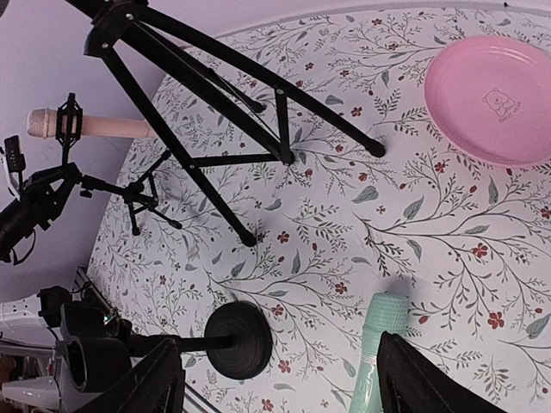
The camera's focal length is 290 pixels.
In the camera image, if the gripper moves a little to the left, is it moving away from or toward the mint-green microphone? away from
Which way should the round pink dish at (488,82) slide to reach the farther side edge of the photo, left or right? left
